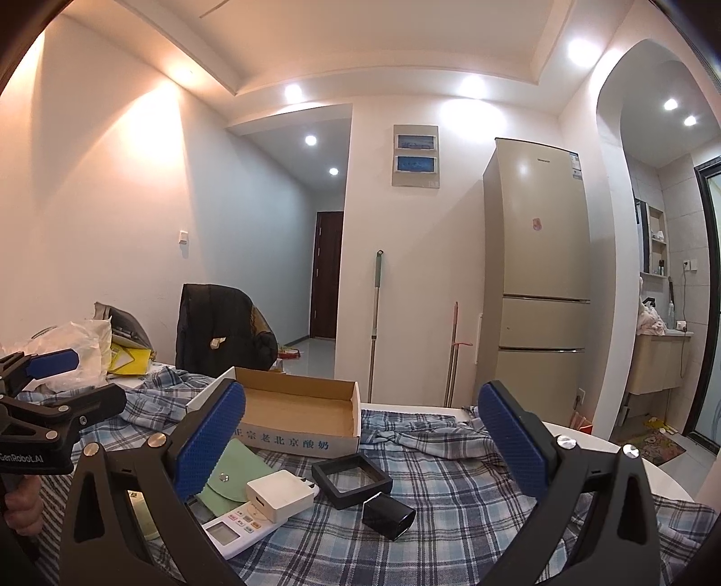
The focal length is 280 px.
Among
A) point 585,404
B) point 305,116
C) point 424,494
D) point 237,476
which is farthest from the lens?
point 305,116

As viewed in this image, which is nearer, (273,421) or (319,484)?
(319,484)

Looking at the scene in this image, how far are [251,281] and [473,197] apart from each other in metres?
2.376

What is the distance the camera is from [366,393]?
5.878 feet

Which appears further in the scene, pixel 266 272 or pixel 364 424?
pixel 266 272

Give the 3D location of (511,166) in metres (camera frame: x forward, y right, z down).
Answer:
(1.108, 0.754, -0.667)

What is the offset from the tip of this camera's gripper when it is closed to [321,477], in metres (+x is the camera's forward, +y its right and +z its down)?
(0.123, -0.042, 0.153)

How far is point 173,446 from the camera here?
0.060 m

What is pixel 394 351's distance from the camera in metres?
1.747

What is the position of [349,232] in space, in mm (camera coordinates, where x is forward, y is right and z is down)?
(1807, -68, -456)

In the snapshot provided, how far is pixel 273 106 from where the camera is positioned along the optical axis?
1.885 m

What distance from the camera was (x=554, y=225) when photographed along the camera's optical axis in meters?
1.067

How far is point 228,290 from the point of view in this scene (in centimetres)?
151.8

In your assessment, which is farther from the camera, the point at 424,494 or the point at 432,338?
the point at 432,338

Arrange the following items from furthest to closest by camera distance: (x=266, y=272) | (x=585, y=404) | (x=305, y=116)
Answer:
(x=266, y=272) > (x=305, y=116) > (x=585, y=404)

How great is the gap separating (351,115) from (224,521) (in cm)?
251.1

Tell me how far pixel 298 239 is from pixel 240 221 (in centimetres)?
148.2

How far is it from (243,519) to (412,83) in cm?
230.2

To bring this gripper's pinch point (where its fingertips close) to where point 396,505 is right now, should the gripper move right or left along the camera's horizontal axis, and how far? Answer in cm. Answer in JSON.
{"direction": "right", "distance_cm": 3.2}

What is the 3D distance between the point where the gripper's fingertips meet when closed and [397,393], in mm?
1731

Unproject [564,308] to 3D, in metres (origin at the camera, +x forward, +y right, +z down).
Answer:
(1.073, 0.991, 0.035)

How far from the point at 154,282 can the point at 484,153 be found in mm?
2496

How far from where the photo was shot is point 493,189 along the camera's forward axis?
4.286 ft

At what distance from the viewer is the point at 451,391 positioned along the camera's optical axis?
4.718 feet

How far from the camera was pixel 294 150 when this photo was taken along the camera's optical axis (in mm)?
2818

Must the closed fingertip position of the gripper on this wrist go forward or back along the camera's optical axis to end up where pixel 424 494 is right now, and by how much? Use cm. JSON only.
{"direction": "forward", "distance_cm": 11.8}

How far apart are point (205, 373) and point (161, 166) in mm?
1492
